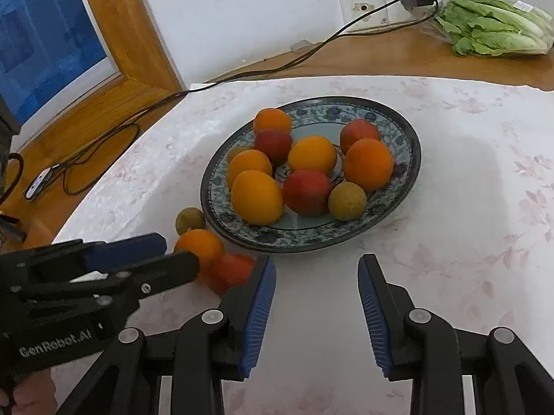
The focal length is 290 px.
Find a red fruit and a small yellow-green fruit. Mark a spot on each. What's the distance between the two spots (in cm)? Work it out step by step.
Red fruit: pixel (306, 190), depth: about 17.8 cm
Small yellow-green fruit: pixel (347, 200), depth: about 17.3 cm
Offset in the image plane: about 2.6 cm
Depth offset = 17.8 - 17.3 = 0.5 cm
Total distance = sqrt(offset in the image plane^2 + depth offset^2) = sqrt(2.6^2 + 0.5^2) = 2.6 cm
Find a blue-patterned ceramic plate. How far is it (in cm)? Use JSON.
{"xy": [323, 116], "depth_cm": 27.4}
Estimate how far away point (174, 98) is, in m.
0.469
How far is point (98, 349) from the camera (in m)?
0.071
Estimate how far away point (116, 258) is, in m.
0.147
